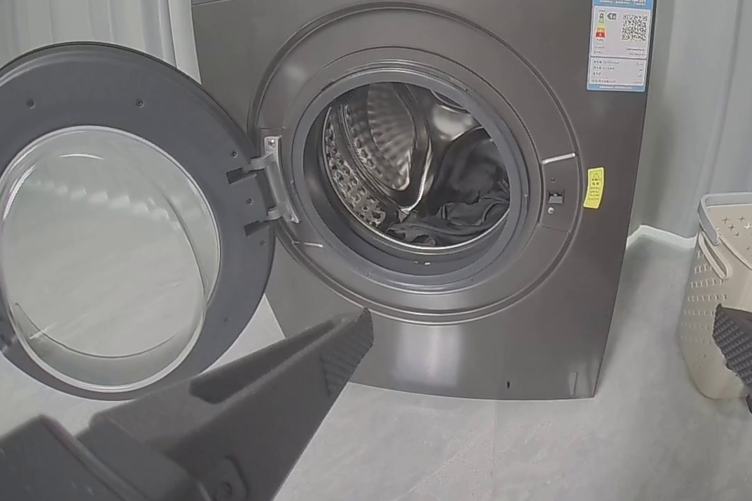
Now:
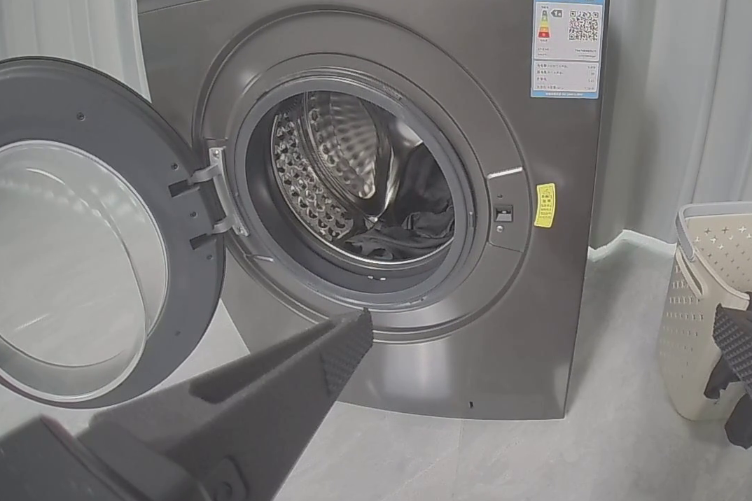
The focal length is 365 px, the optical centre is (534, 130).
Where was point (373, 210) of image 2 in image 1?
[406, 202]
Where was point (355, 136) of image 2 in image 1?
[386, 132]
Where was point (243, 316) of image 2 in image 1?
[285, 303]
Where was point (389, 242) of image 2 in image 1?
[431, 229]
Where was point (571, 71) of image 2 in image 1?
[622, 67]
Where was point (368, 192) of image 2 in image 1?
[402, 184]
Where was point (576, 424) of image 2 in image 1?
[605, 403]
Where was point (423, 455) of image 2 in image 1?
[461, 437]
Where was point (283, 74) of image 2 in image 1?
[349, 66]
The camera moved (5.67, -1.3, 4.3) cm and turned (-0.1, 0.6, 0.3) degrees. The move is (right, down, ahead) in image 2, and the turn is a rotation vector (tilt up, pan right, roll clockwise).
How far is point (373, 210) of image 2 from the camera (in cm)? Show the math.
Same point in image 1: (406, 202)
Lens distortion: too large to triangulate
Estimated depth ≈ 73.6 cm
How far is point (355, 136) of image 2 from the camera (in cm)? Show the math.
Same point in image 1: (386, 132)
Lens distortion: too large to triangulate
Estimated depth ≈ 67.8 cm
